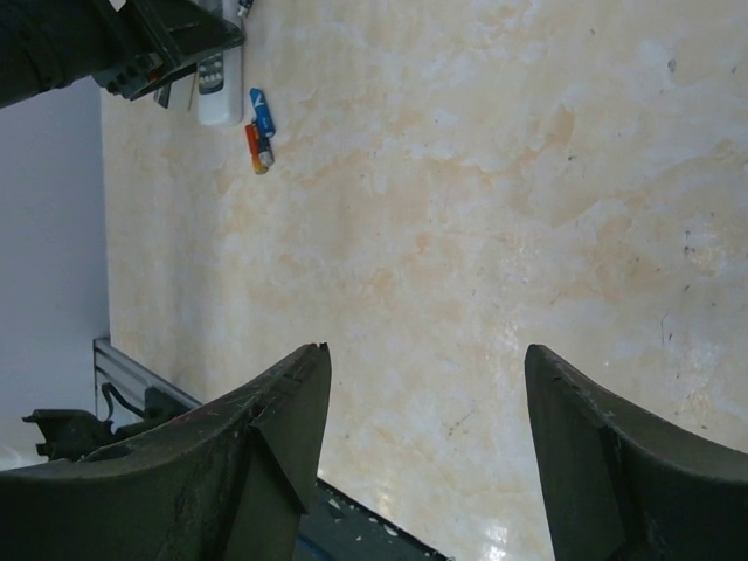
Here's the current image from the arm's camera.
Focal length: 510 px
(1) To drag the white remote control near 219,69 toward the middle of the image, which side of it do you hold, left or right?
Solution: Right.
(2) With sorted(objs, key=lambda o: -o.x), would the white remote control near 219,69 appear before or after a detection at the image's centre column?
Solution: After.
